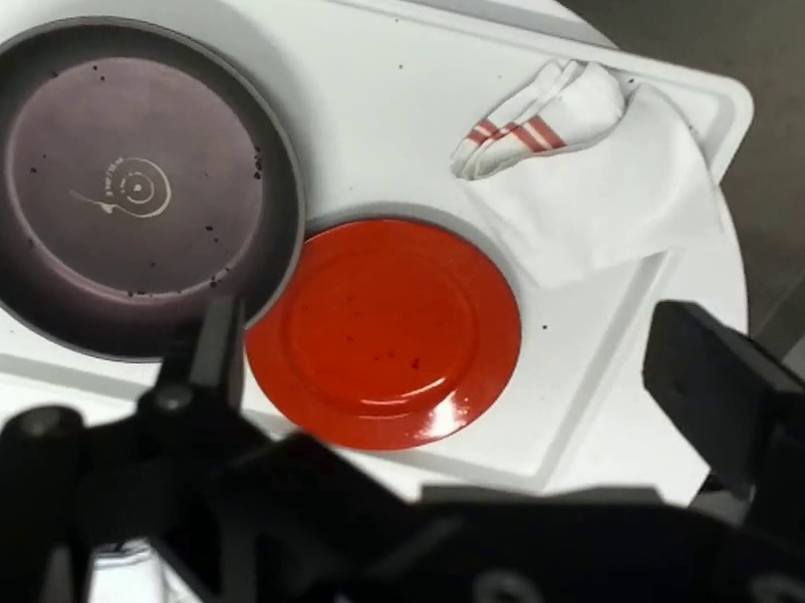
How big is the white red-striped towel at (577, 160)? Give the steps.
Physical size ≈ 18.2 cm
Edge pixels: (530, 84), (639, 258)
Size in pixels = √((639 - 530)² + (258 - 84)²) = 205 px
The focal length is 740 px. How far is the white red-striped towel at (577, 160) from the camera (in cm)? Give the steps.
Distance = focal length × physical size / size in pixels = 740 × 18.2 / 205 = 65.7 cm
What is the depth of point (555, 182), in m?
0.620
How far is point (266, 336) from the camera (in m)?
0.713
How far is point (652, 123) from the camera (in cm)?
59.6
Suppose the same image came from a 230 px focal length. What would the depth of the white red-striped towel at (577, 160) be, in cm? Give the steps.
Distance = focal length × physical size / size in pixels = 230 × 18.2 / 205 = 20.4 cm
